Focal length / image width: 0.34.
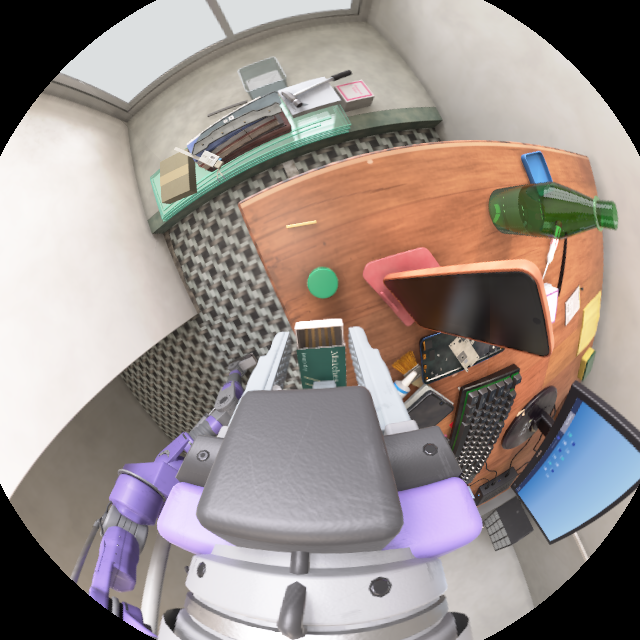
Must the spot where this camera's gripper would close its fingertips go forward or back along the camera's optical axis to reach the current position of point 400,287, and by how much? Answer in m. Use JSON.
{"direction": "forward", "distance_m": 0.033}

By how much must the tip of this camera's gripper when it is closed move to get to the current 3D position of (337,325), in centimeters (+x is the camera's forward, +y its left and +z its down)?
(-1.6, -1.2, -1.1)

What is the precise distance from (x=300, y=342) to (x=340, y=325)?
1.48 inches

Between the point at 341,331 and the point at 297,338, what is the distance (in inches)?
1.29

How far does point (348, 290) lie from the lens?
0.236m

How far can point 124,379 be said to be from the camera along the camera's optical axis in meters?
1.235

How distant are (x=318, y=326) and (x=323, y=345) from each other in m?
0.024

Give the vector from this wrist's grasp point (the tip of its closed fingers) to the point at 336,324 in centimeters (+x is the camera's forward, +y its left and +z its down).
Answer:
(-1.5, -1.2, -1.2)

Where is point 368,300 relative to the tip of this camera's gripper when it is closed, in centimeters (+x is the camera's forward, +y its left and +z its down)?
(7.2, -5.5, -3.7)

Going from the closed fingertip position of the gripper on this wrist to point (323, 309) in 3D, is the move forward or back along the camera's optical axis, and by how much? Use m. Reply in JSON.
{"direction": "forward", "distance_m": 0.076}

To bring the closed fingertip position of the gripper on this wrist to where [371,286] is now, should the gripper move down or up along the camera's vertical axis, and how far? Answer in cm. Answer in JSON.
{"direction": "up", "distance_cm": 5.2}

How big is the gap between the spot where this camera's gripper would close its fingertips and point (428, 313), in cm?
11.4

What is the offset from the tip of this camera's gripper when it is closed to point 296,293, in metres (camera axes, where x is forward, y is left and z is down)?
(0.069, 0.026, -0.044)

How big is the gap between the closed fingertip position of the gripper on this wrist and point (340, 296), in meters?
0.085

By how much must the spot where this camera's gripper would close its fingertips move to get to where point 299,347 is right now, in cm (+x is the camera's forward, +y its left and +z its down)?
(-0.5, 1.5, 0.6)

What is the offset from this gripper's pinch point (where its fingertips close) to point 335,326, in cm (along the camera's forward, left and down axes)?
(-1.6, -1.1, -1.0)

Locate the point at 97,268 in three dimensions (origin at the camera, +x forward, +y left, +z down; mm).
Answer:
(460, 788, -182)

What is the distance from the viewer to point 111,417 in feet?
3.224

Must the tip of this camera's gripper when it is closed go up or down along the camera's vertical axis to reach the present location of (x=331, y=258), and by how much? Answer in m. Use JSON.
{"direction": "up", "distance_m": 0.080}

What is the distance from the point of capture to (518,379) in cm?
24.8
